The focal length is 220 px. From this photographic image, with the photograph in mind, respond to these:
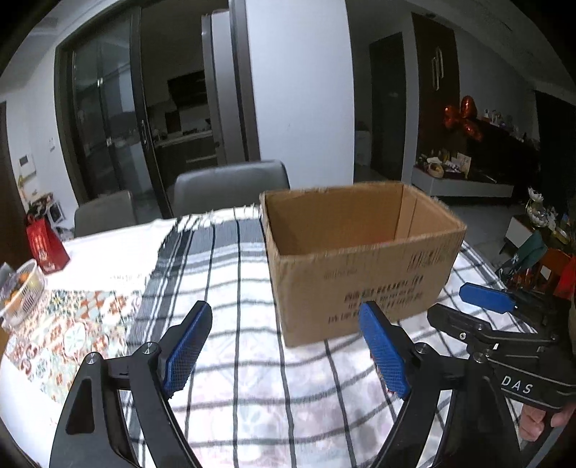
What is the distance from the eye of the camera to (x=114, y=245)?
523 mm

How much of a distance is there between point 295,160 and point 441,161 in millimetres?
1831

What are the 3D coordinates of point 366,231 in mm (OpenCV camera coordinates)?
(134, -22, 349)

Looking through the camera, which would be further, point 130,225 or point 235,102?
point 235,102

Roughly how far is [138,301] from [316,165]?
1.242 m

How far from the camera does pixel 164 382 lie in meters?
0.061

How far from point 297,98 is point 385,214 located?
107.2 cm

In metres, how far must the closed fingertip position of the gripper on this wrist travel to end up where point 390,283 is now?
0.141

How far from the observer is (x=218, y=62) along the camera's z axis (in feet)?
3.333

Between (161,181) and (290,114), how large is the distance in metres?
0.983

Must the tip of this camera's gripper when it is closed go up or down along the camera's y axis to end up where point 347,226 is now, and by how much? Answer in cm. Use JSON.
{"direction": "up", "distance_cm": 6.4}

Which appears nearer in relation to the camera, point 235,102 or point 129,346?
point 129,346

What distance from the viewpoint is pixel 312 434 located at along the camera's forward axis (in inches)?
6.69

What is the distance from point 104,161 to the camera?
3.844ft

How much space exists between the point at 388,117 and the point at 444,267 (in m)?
3.044

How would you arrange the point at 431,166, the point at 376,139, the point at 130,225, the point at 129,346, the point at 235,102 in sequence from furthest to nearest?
the point at 376,139, the point at 431,166, the point at 235,102, the point at 130,225, the point at 129,346

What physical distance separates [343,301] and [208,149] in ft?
10.816

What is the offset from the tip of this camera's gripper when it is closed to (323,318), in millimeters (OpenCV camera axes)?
(41, 46, 100)

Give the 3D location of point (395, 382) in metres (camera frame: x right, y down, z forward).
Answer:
(0.043, 0.054, 0.067)

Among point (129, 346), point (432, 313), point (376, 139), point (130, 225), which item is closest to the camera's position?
point (432, 313)

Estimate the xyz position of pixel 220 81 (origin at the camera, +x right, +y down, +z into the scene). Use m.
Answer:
(-0.417, -1.051, 1.092)

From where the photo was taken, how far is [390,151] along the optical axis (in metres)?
2.603

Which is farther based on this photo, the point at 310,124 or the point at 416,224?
the point at 310,124

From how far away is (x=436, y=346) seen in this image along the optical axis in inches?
9.07

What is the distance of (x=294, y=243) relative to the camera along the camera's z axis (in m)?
0.341

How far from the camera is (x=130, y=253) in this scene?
47.7 cm

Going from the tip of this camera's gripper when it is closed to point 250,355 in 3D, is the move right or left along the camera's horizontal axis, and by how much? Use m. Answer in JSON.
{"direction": "left", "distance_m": 0.045}
